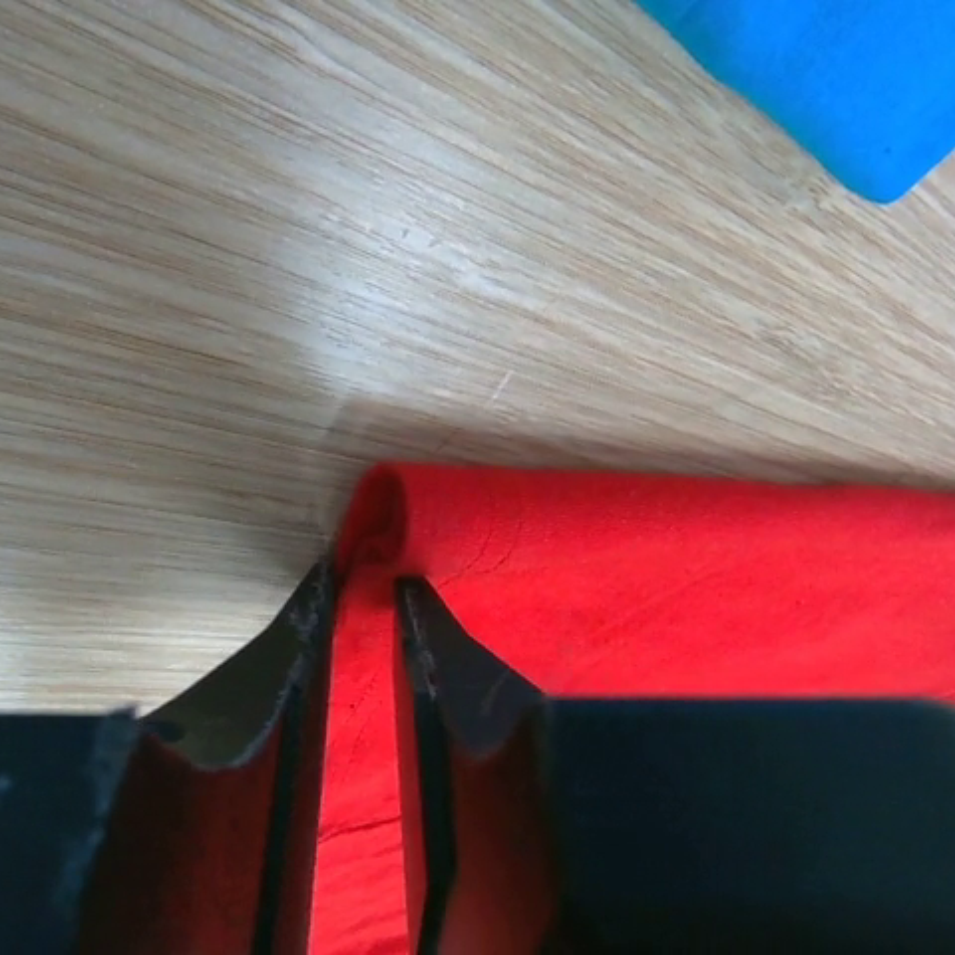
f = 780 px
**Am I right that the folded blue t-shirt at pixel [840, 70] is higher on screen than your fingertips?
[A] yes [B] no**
[A] yes

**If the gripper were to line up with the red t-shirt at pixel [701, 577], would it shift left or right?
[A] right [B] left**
[A] right

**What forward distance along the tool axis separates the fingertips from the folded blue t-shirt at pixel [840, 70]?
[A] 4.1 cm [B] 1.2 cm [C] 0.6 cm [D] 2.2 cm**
[D] 2.2 cm

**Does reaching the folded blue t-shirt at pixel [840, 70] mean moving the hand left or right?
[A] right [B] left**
[A] right

